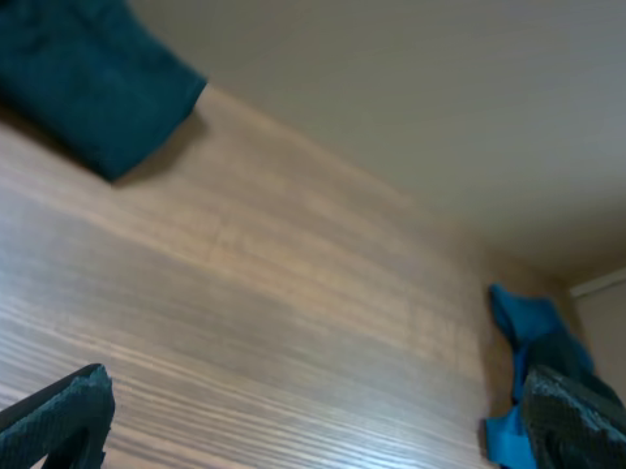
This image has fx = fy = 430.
> Find the real distance, not the image one, between point (290, 297) and point (172, 224). Reply in plain English.
Estimated: 198 mm.
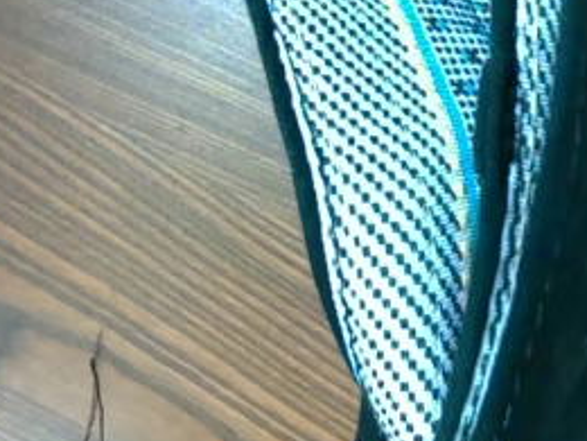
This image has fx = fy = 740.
> Find the real distance, not the image one, between point (123, 105) and point (91, 184). Reply in plain English.
Estimated: 41 mm.
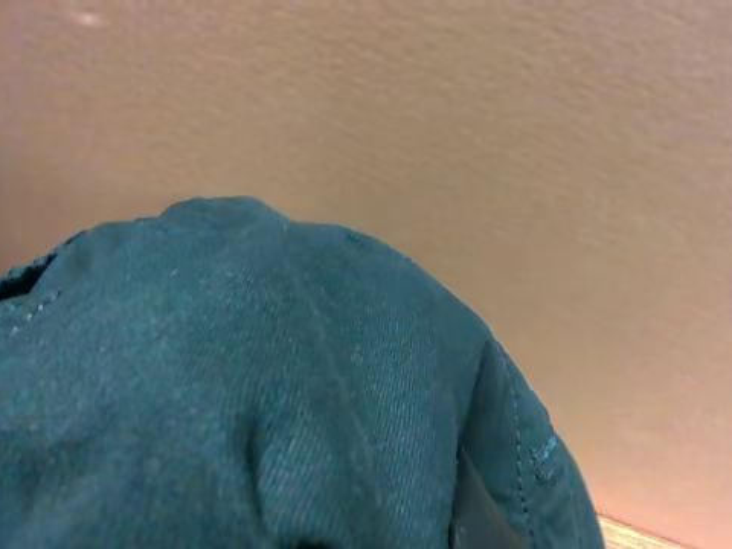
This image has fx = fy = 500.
> Find the real distance, not the image one, between point (725, 90) and point (697, 353). Reply in plain English.
Estimated: 160 mm.
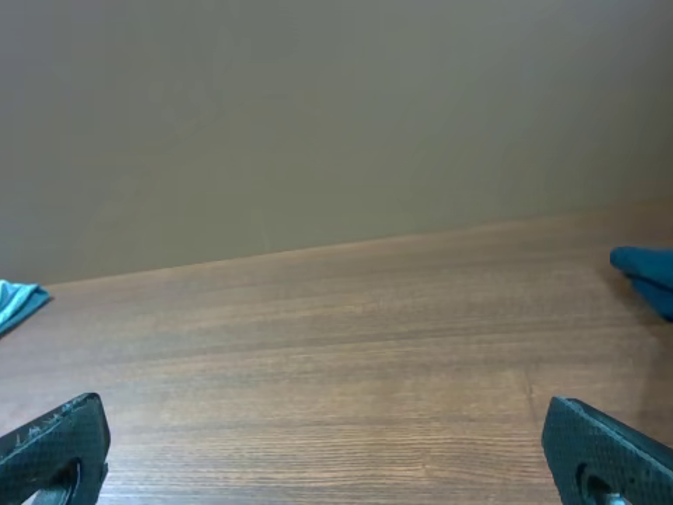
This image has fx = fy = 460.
> Find the real distance, not the image one, between point (292, 159) and point (640, 366). Reply in plain English.
Estimated: 433 mm.
